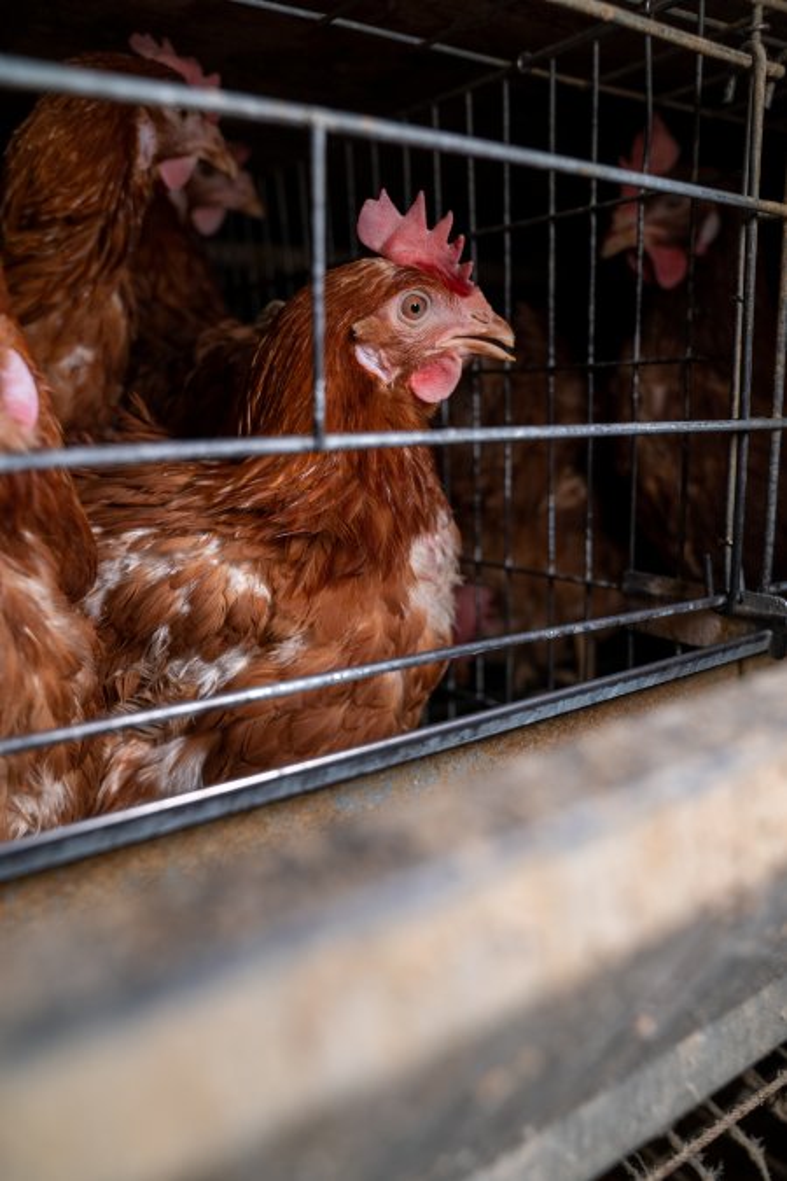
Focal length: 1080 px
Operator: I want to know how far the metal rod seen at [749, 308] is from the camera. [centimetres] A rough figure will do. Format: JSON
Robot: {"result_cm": 57}
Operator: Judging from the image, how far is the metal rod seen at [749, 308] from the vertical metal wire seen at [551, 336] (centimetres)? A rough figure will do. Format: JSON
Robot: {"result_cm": 19}
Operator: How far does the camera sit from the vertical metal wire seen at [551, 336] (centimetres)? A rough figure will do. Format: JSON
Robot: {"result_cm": 74}
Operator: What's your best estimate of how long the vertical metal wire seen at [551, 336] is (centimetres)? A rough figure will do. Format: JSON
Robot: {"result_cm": 43}
